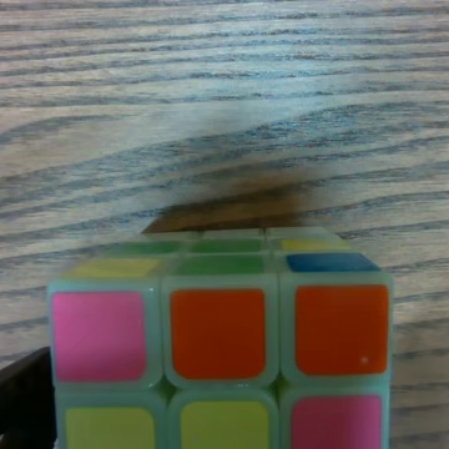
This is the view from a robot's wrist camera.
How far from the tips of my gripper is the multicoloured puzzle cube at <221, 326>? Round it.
4 centimetres
